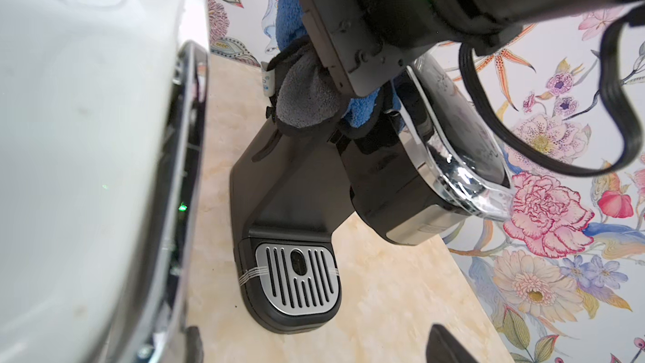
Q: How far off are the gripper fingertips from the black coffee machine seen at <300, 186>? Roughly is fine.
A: 19 cm
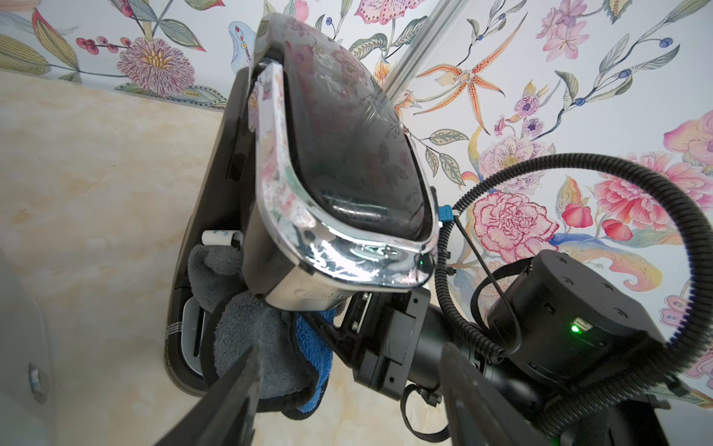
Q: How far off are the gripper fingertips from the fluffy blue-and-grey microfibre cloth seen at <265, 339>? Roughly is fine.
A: 10 cm
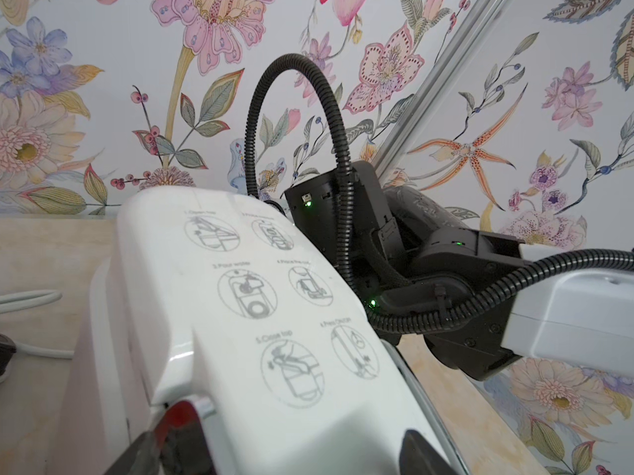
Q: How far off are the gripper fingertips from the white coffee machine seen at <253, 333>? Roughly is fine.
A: 3 cm
